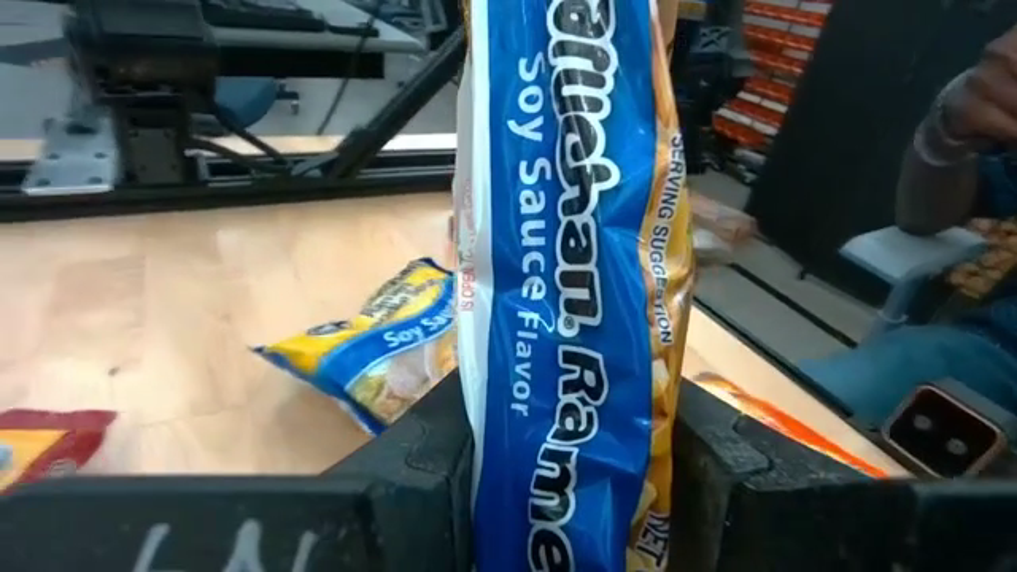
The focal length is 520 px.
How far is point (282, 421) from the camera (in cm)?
25.7
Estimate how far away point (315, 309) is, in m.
0.34
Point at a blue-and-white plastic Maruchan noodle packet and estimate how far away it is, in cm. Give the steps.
Pixel: (574, 299)
Endpoints: (458, 287), (690, 284)
Apparent size = √((690 − 458)² + (287 − 284)²) = 232 px
Real size ≈ 3.4 cm
Depth = focal length × real size ÷ apparent size = 520 × 3.4 ÷ 232 = 7.6 cm
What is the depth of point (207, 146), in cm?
43.3
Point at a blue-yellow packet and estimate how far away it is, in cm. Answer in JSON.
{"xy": [375, 358], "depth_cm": 25.0}
